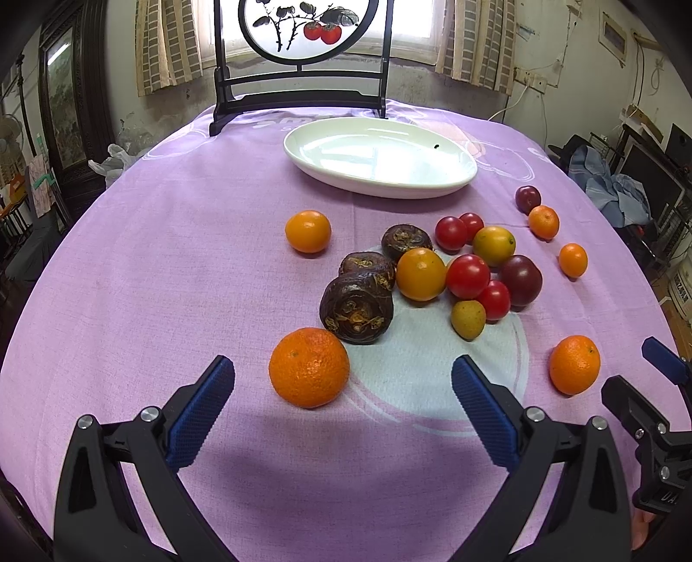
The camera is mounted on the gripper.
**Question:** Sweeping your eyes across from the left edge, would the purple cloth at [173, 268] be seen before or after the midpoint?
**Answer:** Before

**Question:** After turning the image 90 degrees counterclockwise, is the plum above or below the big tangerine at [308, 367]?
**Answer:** Above

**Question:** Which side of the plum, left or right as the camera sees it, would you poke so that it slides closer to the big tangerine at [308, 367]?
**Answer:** Right

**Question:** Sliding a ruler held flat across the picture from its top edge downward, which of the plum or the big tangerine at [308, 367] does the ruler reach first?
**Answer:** The plum

